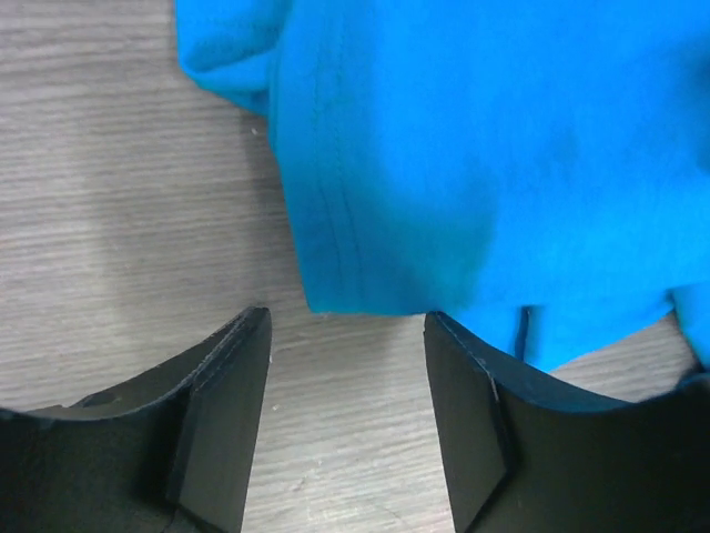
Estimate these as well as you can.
Question: So how far away from us is the point at <382, 479> in this picture? Use a full sentence.
Answer: The camera is separated from the point at <382, 479> by 179 mm.

Question: Let me know the depth of the point at <683, 24>. Use a full sentence.
Answer: The depth of the point at <683, 24> is 139 mm.

Question: The point at <683, 24> is how far from the point at <382, 479>? Use a full sentence.
Answer: The point at <683, 24> lies at a distance from the point at <382, 479> of about 195 mm.

Question: The point at <114, 264> — depth? Use a full sentence.
Answer: Looking through the camera, the point at <114, 264> is about 140 mm away.

Question: Guess how far the point at <465, 350> is from the lens. Use a full sentence.
Answer: The point at <465, 350> is at a depth of 105 mm.

Question: Work out how far the point at <134, 391> is from the camera's viewpoint. Use a full sentence.
Answer: Looking through the camera, the point at <134, 391> is about 79 mm away.

Question: Let me check the distance from the point at <114, 264> to the point at <334, 345>. Use a full sentence.
Answer: The point at <334, 345> lies at a distance from the point at <114, 264> of about 79 mm.

